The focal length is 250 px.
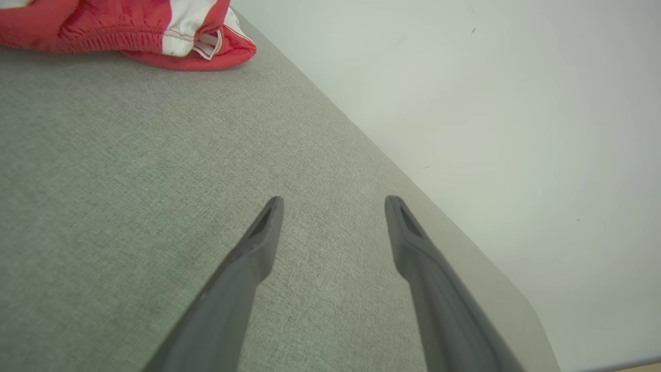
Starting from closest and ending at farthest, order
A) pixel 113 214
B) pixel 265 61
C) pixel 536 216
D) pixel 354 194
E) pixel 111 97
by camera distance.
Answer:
pixel 113 214 → pixel 111 97 → pixel 354 194 → pixel 265 61 → pixel 536 216

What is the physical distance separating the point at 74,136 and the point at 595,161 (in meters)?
0.911

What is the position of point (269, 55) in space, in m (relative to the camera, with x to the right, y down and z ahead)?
(-0.091, -0.215, 0.374)

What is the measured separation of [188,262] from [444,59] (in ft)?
1.990

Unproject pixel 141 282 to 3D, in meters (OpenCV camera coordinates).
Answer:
(-0.105, 0.048, 0.136)

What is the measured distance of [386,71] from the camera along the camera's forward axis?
0.563 m

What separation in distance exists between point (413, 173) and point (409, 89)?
0.730 feet

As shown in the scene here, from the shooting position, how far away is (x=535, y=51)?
0.485 m

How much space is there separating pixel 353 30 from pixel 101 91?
0.506 metres

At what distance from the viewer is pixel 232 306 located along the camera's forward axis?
0.066m

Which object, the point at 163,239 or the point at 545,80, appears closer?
the point at 163,239

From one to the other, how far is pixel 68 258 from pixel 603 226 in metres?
1.043

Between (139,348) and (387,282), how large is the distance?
0.207 metres

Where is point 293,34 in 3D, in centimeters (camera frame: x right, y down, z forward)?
(-8.2, -36.6, 55.3)

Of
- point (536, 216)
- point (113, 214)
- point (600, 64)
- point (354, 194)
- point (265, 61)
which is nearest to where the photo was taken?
point (113, 214)

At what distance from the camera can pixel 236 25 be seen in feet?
0.965

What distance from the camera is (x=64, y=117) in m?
0.148

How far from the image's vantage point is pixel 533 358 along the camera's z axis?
0.395 meters

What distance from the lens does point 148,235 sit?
0.486 feet

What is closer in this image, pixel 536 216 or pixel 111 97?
pixel 111 97

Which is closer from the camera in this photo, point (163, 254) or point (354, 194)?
point (163, 254)

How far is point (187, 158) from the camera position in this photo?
0.188 metres

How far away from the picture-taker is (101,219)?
0.137m
